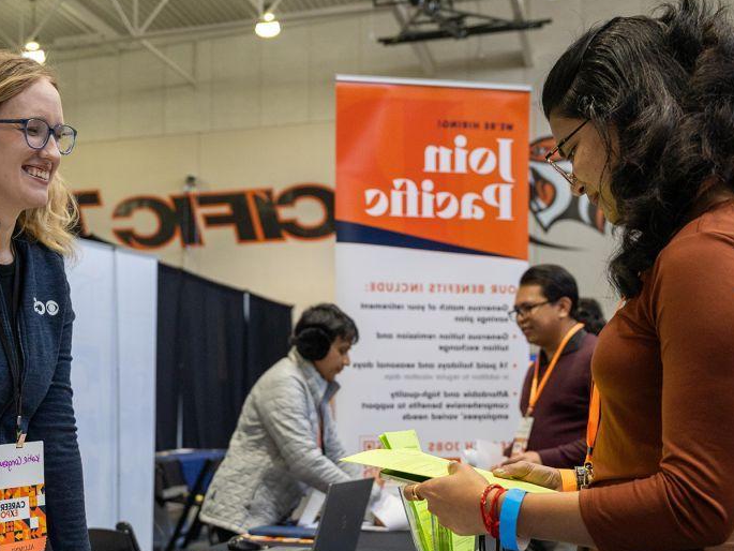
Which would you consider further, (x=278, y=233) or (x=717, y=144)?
(x=278, y=233)

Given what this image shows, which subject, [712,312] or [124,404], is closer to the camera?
[712,312]

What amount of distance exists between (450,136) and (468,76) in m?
9.00

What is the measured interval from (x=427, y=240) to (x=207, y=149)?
996 centimetres

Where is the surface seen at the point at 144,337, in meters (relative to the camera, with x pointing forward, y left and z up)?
(4.97, 1.16, -0.32)

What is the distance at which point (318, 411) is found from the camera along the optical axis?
3.67 meters

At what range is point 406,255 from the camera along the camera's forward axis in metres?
3.90

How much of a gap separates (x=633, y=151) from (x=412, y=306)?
2.85 metres

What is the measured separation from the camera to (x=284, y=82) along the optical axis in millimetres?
13304

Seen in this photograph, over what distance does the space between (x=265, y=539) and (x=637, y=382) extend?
1.65 metres

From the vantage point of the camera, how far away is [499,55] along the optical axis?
41.5 ft

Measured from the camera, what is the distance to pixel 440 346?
155 inches

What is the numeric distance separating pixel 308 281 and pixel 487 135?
29.5 ft

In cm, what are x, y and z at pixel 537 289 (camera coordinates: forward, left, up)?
(342, -58, -5)

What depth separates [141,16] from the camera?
42.0ft

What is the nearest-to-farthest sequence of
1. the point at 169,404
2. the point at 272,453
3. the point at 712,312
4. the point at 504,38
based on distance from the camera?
the point at 712,312 → the point at 272,453 → the point at 169,404 → the point at 504,38

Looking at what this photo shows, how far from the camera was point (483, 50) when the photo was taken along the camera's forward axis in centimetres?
1266

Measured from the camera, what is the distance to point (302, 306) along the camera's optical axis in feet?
42.4

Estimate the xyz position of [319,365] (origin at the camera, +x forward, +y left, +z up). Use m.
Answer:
(3.56, 0.17, -0.33)

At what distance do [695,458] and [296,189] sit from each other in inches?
479

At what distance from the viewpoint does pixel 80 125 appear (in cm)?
1394

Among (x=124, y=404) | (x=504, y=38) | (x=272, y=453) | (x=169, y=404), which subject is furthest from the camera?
(x=504, y=38)

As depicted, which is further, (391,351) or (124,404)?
(124,404)
